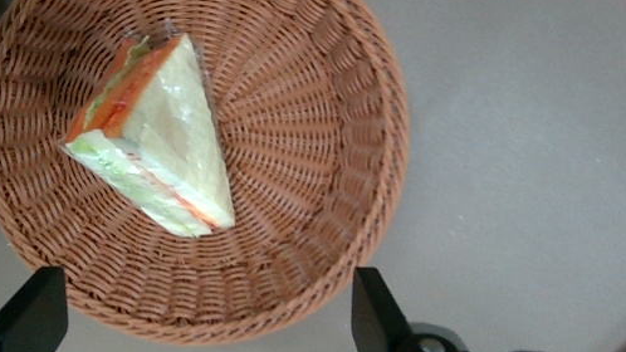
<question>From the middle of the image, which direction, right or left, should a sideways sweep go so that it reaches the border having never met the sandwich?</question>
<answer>right</answer>
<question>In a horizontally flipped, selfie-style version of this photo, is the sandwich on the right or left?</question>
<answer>right</answer>
